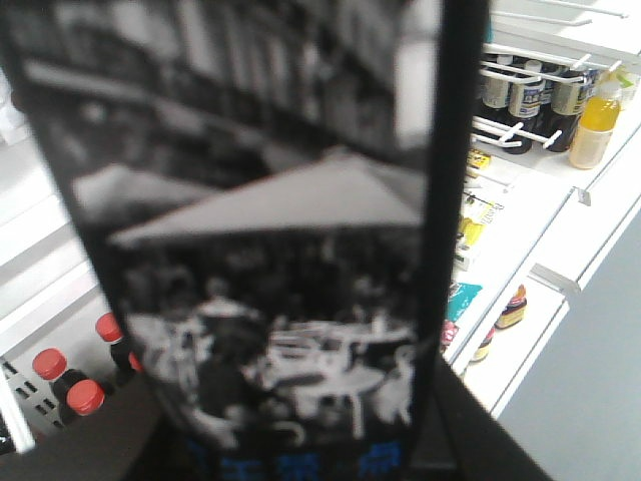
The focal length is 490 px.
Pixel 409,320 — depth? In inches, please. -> I'd say 2.5 in.
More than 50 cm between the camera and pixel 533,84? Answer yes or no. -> yes
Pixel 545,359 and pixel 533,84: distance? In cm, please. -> It's about 61.3 cm.
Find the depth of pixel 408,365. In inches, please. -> Roughly 2.6 in from the viewpoint.
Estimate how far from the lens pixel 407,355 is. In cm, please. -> Roughly 6.5 cm.
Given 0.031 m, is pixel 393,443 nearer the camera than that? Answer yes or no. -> no
